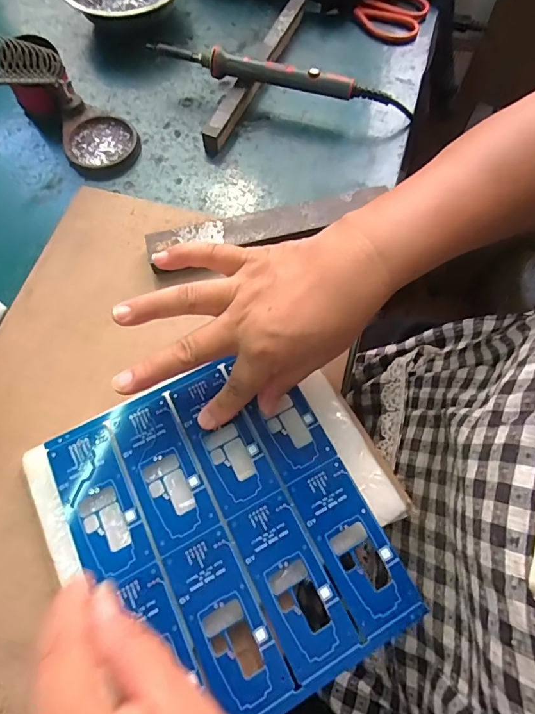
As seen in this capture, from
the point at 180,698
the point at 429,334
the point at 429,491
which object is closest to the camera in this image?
the point at 180,698

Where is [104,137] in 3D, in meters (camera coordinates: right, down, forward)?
(-0.152, -0.208, 0.403)

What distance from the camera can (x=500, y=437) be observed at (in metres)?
0.21

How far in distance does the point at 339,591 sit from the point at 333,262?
7.33 inches

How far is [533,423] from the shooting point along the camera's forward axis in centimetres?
19.9

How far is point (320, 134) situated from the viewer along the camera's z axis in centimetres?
41.7

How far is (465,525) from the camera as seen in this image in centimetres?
22.6

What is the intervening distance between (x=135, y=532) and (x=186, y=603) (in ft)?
0.16

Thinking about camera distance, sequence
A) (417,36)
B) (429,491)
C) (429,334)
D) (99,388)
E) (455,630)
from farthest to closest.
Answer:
(417,36)
(429,334)
(99,388)
(429,491)
(455,630)

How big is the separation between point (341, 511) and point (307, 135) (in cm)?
34.3

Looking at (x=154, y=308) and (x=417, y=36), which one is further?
(x=417, y=36)

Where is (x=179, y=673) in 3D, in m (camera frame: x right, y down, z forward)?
(-0.035, 0.125, 0.185)

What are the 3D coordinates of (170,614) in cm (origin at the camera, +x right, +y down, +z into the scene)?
(-5.3, 14.1, 25.5)

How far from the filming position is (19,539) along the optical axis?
0.29 metres

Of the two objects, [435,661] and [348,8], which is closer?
[435,661]

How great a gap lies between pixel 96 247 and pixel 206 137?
14.2 cm

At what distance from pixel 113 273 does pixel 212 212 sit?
10.0 cm

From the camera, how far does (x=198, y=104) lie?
42.3 centimetres

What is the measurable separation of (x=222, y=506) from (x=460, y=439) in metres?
0.15

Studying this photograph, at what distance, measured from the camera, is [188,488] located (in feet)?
0.92

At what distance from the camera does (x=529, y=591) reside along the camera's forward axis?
17.8 centimetres

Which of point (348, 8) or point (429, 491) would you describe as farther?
point (348, 8)

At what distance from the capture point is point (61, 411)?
32.1 cm
